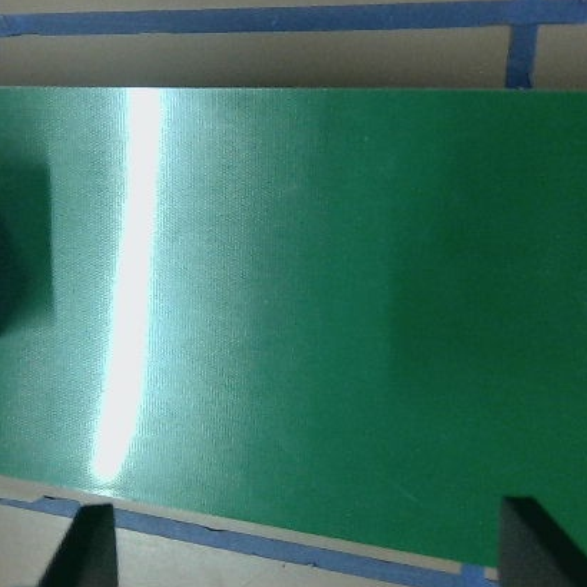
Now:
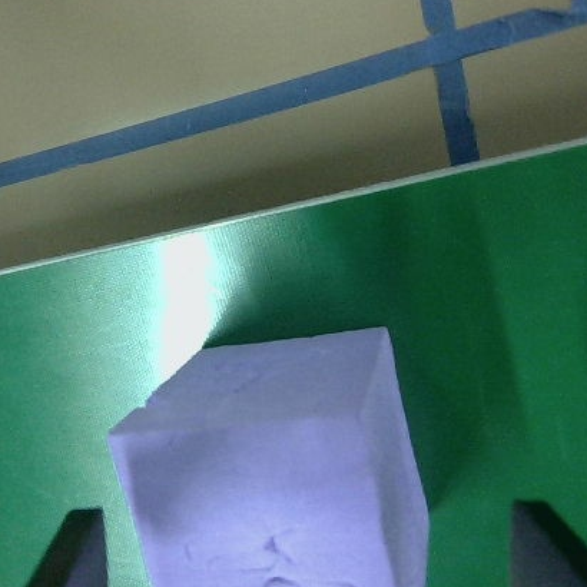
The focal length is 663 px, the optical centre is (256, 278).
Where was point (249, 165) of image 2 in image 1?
[320, 72]
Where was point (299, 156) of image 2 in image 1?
[368, 76]
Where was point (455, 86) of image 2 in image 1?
[526, 48]
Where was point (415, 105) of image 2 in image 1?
[486, 55]
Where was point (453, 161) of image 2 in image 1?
hidden
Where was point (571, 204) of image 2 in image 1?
out of view
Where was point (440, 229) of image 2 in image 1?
[494, 140]
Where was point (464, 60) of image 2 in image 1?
[540, 27]
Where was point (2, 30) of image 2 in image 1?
out of view
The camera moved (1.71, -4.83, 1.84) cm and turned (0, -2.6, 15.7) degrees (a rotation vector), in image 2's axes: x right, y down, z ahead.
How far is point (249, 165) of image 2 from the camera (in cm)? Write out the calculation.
Same point in image 1: (320, 72)
Lens distortion: small
Without the rotation = (320, 72) rotated by (0, 2.6, -15.7) degrees = (292, 58)
Disparity in y = 58 - 165 = -107 px
Pixels from centre = 58 - 278 = -220 px
Depth = (focal length × move down - pixels from centre × move ahead) / disparity = (663 × (-4.83) - (-220) × 1.84) / (-107) = (-3202.29 - (-404.8)) / (-107) = -2797.49 / (-107) = 26.1 cm
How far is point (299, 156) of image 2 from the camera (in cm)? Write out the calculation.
Same point in image 1: (368, 76)
Lens distortion: small
Without the rotation = (368, 76) rotated by (0, 2.6, -15.7) degrees = (339, 48)
Disparity in y = 48 - 156 = -108 px
Pixels from centre = 48 - 278 = -230 px
Depth = (focal length × move down - pixels from centre × move ahead) / disparity = (663 × (-4.83) - (-230) × 1.84) / (-108) = (-3202.29 - (-423.2)) / (-108) = -2779.09 / (-108) = 25.7 cm
